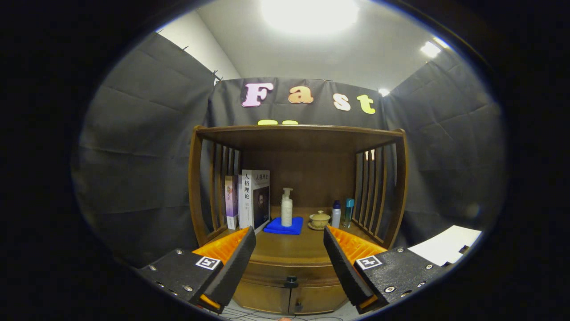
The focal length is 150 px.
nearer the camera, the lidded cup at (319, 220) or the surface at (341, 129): The surface at (341, 129).
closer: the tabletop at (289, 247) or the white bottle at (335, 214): The tabletop.
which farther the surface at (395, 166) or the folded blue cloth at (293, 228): The surface at (395, 166).
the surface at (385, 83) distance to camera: 1836 mm.
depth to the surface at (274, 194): 641 mm.
